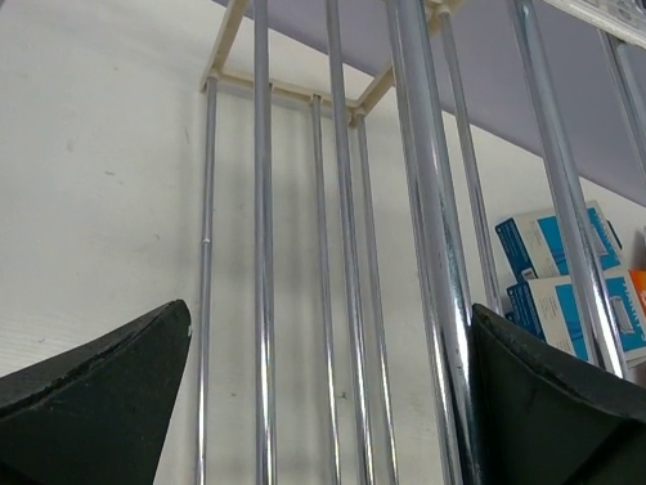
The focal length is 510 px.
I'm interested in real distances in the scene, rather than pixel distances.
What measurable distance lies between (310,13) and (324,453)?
18.97 inches

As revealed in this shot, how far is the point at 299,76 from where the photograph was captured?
2.010 feet

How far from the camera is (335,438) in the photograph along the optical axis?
0.46 meters

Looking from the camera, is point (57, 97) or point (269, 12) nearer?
point (57, 97)

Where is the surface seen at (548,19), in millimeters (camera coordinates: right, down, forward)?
(253, -249, 557)

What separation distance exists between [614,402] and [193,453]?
15.78 inches

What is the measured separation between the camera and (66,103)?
481 mm

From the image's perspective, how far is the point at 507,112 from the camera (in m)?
0.69

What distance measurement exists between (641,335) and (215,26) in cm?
63.1

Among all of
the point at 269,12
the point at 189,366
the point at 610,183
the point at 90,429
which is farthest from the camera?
the point at 610,183

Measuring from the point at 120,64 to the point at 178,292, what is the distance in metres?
0.24

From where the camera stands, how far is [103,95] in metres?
0.50

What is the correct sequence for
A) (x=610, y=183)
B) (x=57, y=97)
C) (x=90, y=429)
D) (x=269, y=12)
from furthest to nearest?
(x=610, y=183)
(x=269, y=12)
(x=57, y=97)
(x=90, y=429)

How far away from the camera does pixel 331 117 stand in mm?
609

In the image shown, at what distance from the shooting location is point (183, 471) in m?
0.41

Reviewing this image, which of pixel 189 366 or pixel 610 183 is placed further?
pixel 610 183

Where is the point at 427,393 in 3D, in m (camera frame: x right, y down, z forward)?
(0.111, 0.159, 0.527)

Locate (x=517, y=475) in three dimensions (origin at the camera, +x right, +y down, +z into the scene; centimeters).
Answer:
(3.9, 4.7, 9.8)

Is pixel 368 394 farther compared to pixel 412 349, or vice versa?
pixel 412 349

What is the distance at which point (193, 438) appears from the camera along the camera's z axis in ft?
1.37

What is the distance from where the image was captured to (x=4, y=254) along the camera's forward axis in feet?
1.35

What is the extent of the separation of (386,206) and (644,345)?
36.0 cm

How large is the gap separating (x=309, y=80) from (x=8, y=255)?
0.38 metres
